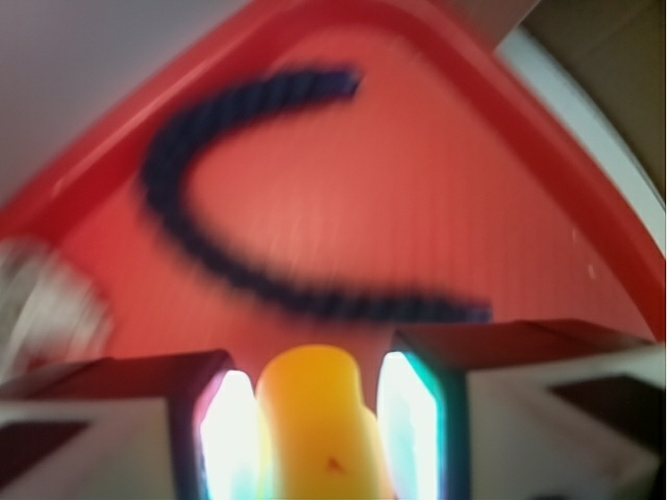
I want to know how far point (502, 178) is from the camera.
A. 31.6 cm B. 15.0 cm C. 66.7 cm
B
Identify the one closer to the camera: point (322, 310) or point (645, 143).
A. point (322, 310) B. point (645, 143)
A
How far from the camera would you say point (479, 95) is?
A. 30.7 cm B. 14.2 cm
B
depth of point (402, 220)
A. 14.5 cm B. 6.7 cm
A
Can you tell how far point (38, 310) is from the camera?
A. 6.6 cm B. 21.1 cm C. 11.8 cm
C
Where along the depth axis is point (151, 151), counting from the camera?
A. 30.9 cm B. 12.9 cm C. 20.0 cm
B
